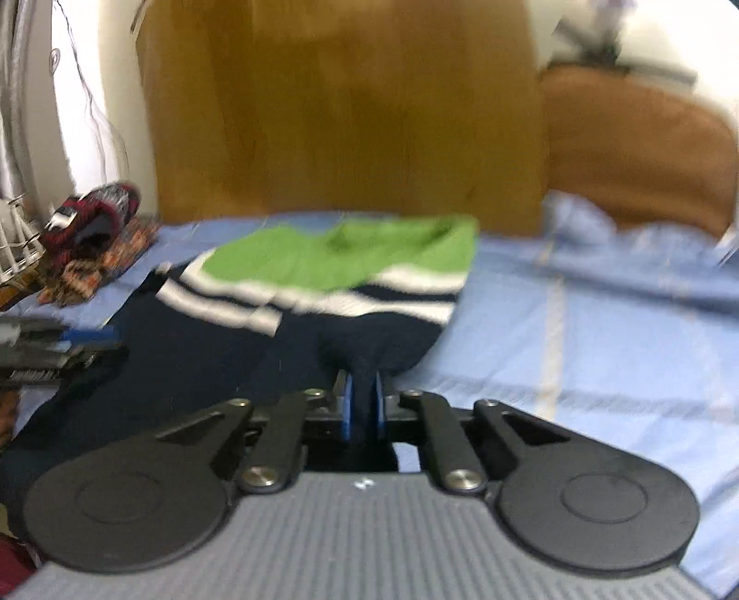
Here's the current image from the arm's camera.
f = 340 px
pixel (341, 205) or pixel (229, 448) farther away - Pixel (341, 205).
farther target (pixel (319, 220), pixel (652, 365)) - Pixel (319, 220).
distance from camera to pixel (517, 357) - 26.1 cm.
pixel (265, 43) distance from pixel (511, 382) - 58.1 cm.
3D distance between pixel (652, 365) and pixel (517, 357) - 13.0 cm.
